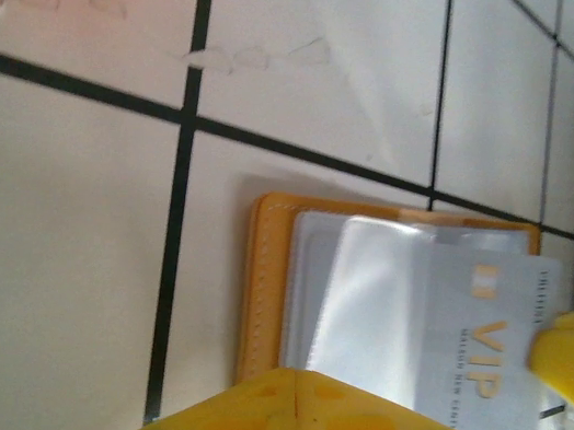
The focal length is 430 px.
Prompt: Please tell me the depth of the pale credit card marked VIP located at (489, 347) as seen from the camera. Use centimeters. Just the number.
Response: 14.5

Prompt: Which sits in front relative to the camera, the point at (275, 173) or the point at (152, 302)?
Response: point at (152, 302)

Prompt: Guess how far the point at (403, 353) is from the lens. Use centimeters. Just the number.
Response: 13.8

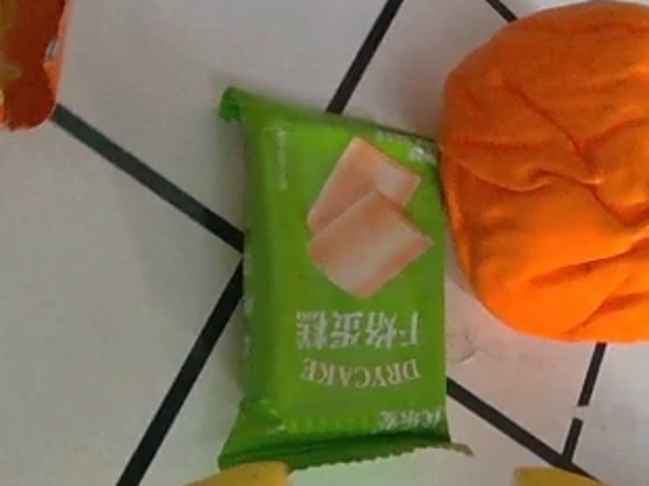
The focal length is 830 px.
Prompt: Please tell me the depth of the point at (299, 236) as seen from the camera. Use centimeters. Just the number.
Response: 16.2

Prompt: Guess how far the point at (90, 11) is from the lens. Use centimeters. Just the number.
Response: 16.3

